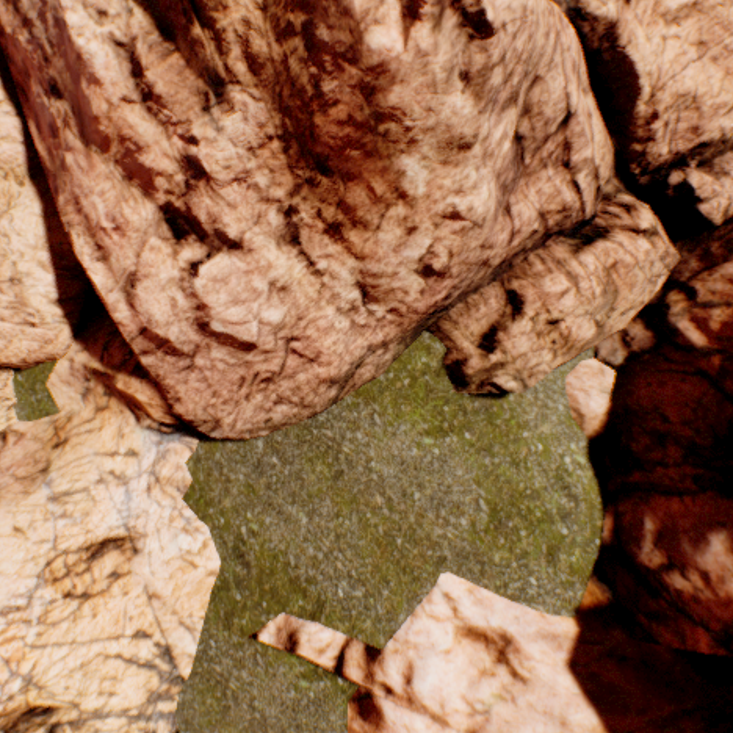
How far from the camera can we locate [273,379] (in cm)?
624

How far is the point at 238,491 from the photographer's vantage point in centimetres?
697

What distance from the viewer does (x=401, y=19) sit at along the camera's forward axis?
11.7ft

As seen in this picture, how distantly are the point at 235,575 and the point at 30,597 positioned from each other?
7.97ft

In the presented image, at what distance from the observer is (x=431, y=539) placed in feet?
21.2

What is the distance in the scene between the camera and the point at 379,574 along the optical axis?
658 centimetres

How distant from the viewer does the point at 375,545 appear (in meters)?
6.55

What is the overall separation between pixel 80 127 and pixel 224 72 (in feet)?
6.51

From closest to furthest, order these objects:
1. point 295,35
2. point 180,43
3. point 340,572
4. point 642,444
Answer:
point 295,35
point 180,43
point 642,444
point 340,572

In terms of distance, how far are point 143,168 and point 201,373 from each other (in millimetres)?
2478

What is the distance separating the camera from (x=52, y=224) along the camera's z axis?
6401mm

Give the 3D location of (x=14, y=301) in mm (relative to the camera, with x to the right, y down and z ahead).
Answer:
(-4929, -923, 6643)

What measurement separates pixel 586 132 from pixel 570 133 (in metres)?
0.22

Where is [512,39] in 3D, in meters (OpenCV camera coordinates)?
(1.16, -2.60, 3.80)

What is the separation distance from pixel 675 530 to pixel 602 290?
2714 mm

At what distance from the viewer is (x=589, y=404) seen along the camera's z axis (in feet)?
21.4

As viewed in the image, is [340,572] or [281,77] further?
[340,572]

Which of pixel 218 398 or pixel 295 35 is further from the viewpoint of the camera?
pixel 218 398

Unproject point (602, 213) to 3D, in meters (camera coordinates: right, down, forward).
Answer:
(2.90, -1.92, 6.23)

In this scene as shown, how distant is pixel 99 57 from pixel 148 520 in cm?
566

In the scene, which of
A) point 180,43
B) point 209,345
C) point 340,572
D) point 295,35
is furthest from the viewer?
point 340,572

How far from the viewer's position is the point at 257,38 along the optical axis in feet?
13.2
